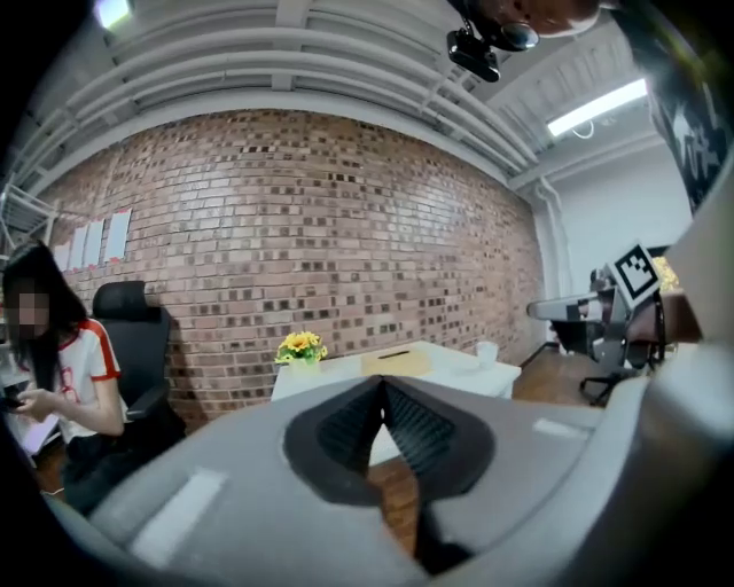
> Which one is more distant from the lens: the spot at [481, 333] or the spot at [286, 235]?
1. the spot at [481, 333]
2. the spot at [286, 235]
1
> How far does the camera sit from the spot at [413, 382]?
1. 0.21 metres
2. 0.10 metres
2
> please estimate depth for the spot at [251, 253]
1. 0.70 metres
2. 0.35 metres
1
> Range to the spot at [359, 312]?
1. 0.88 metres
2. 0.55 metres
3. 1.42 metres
1
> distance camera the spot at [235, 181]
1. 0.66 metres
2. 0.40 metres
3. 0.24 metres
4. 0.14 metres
1
